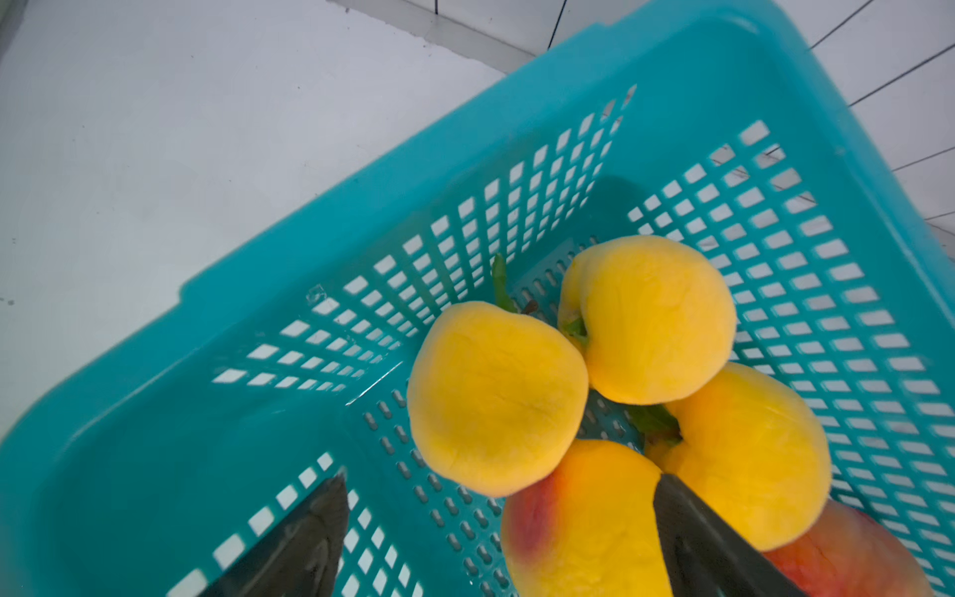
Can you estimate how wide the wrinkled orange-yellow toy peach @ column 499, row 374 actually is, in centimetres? About 6.3 centimetres across.
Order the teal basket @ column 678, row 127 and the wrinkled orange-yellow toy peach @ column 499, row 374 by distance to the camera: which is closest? The wrinkled orange-yellow toy peach is closer.
